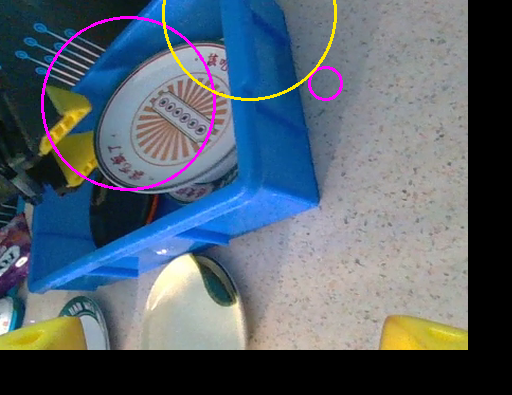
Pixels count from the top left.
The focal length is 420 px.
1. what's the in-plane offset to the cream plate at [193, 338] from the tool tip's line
3.4 cm left / 23.8 cm down.
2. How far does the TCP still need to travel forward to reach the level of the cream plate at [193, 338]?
22.3 cm.
